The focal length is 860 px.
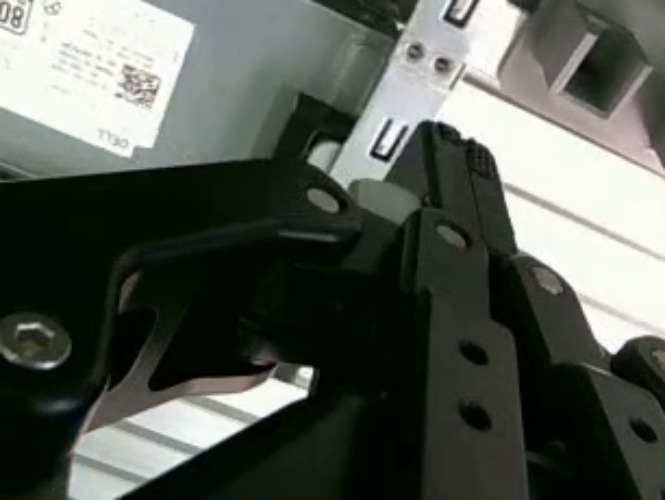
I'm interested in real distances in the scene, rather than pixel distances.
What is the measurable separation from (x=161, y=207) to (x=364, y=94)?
0.120 m

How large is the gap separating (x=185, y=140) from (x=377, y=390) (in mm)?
143

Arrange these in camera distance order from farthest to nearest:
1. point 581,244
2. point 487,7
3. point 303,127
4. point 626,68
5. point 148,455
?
point 148,455
point 581,244
point 626,68
point 303,127
point 487,7

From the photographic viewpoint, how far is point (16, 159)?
23.3 cm

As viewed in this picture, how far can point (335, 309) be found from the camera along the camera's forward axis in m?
0.113

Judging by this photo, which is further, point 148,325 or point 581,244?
point 581,244

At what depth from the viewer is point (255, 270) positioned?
0.353 feet

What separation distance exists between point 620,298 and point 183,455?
0.882ft

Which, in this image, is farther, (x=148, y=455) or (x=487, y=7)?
(x=148, y=455)

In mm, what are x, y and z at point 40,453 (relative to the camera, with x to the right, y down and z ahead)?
(-25, 17, 75)

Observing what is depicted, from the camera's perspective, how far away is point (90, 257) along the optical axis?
8.8 cm

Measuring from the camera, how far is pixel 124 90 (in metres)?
0.219

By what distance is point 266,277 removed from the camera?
0.109 metres

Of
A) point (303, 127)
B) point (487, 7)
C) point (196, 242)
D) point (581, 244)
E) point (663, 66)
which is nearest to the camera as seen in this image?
point (196, 242)

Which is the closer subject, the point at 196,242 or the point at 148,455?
the point at 196,242

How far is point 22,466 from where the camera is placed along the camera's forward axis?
75 millimetres

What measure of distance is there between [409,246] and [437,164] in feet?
0.116

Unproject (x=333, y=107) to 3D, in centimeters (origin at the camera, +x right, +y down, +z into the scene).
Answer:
(0.0, -3.6, 21.5)

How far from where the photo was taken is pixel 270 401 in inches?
19.28

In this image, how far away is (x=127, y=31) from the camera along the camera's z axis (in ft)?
0.691

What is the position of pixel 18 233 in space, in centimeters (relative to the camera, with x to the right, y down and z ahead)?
(-3.1, -0.2, 8.7)

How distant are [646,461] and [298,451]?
36 mm

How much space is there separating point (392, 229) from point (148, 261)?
0.142 feet
